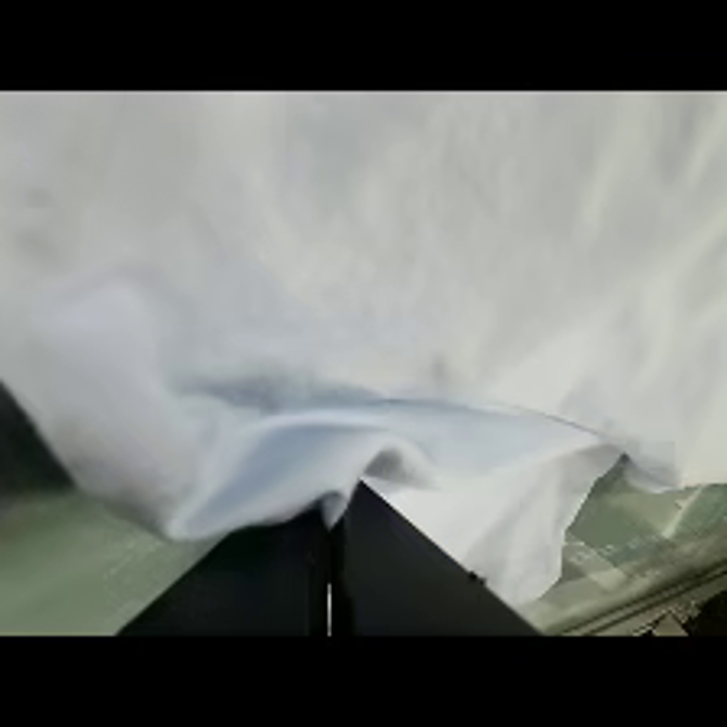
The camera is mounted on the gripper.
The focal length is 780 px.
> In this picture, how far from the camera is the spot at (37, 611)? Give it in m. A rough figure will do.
about 0.16 metres
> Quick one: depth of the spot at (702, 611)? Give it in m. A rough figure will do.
about 0.63 metres
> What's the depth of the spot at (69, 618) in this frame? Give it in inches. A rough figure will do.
about 6 inches
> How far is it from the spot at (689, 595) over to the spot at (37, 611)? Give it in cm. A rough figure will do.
about 57 centimetres
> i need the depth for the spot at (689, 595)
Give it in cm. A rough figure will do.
about 60 centimetres
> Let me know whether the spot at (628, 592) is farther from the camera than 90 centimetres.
no
